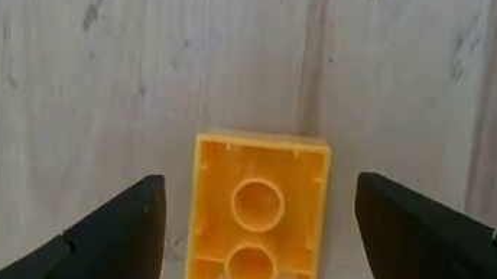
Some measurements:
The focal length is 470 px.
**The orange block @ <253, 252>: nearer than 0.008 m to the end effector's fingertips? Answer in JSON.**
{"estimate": false}

